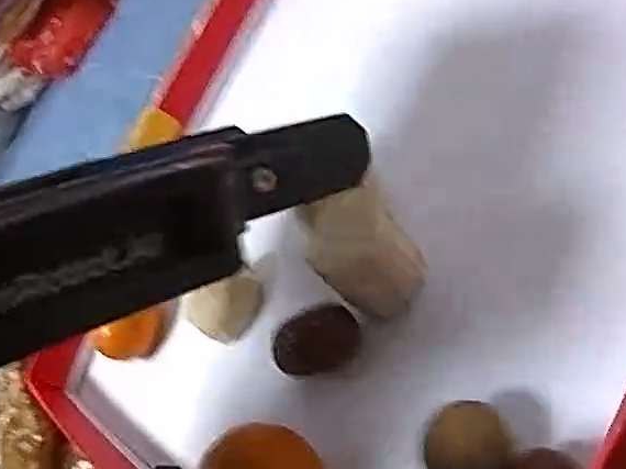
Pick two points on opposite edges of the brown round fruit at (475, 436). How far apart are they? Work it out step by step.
Physical span: about 1.9 cm
Endpoints: (423, 449), (506, 429)
Span in the image = sqrt((506 - 423)^2 + (449 - 429)^2) = 85 px
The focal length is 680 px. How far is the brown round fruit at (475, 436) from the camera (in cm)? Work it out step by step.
Depth = focal length * physical span / span in the image = 680 * 1.9 / 85 = 15.2 cm
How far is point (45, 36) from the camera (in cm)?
56.9
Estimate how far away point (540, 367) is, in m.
0.155
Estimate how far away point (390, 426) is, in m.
0.179
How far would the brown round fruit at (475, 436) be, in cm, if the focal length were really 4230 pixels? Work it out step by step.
Depth = focal length * physical span / span in the image = 4230 * 1.9 / 85 = 94.6 cm
